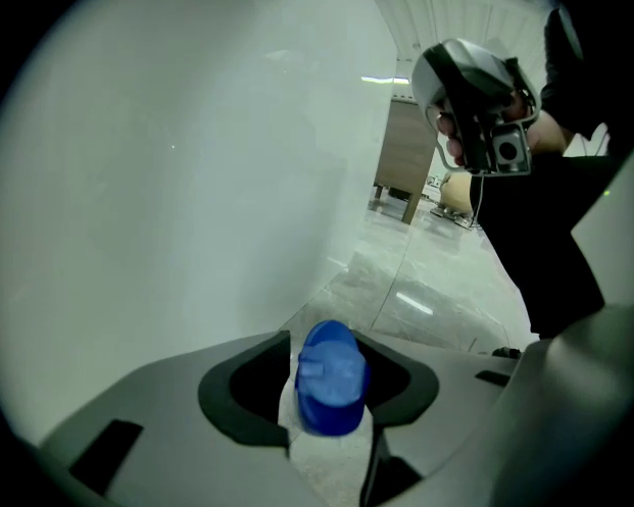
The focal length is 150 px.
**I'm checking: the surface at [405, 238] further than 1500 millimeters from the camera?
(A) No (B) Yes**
(A)

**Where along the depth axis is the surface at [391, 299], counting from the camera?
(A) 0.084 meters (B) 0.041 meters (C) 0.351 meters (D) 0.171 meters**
(C)

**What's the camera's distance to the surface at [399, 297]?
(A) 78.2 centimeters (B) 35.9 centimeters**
(B)

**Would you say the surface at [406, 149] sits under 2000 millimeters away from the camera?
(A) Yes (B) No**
(A)

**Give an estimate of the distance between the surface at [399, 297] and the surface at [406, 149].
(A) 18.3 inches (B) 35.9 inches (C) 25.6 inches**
(B)

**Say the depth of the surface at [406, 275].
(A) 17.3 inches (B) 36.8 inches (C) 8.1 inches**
(A)

